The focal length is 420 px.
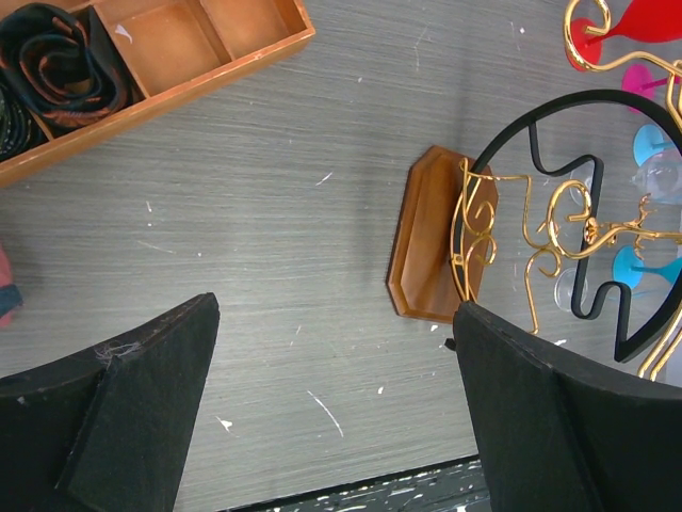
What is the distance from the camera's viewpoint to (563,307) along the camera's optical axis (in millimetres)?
636

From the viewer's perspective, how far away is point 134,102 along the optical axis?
36.8 centimetres

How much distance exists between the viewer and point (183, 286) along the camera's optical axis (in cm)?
42.7

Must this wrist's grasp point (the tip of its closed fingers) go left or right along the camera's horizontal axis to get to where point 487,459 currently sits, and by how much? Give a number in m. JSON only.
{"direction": "right", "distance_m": 0.043}

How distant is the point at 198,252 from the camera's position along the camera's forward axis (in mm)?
430

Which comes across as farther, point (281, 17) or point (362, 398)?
point (362, 398)

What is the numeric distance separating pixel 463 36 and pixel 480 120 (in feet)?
0.35

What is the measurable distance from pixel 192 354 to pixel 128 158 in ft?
1.12

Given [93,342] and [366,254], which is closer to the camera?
[93,342]

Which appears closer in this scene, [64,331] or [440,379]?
[64,331]

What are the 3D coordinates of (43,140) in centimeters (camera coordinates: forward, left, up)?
(33.5, 24.3, 9.6)

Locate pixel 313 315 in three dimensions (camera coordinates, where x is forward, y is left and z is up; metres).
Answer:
(0.483, 0.032, -0.066)

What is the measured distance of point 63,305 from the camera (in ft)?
1.27

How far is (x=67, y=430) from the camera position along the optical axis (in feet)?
0.22

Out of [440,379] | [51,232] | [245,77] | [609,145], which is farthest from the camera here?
[609,145]

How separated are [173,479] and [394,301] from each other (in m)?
0.42

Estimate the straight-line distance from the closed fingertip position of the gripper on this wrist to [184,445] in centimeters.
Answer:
6.4

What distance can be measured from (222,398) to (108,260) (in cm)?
18.5

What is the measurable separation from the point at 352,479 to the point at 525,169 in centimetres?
47.7

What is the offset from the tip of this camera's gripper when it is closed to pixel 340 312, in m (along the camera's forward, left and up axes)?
(0.346, -0.001, -0.047)

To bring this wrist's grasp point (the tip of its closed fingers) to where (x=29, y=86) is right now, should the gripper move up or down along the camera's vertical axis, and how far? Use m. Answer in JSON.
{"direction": "up", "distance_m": 0.147}

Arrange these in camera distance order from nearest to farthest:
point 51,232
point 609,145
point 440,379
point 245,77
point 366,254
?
1. point 51,232
2. point 245,77
3. point 366,254
4. point 440,379
5. point 609,145

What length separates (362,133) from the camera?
1.601ft

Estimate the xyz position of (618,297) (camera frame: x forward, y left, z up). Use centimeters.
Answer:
(68.1, -45.8, -6.4)

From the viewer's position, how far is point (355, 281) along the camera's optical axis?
0.50 metres

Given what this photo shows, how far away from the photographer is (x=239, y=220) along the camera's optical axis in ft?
1.45

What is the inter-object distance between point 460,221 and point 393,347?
0.584 feet
